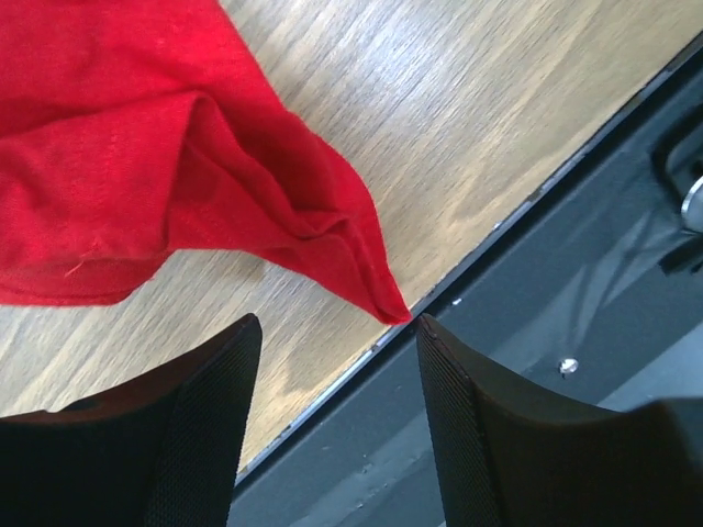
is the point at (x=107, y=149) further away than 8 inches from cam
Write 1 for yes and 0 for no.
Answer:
0
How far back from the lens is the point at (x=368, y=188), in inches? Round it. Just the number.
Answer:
6
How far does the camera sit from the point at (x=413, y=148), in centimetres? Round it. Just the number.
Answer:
15
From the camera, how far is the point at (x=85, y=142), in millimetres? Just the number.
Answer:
98
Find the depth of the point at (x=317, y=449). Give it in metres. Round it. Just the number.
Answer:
0.22
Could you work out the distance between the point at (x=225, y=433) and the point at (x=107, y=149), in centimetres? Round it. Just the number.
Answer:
7
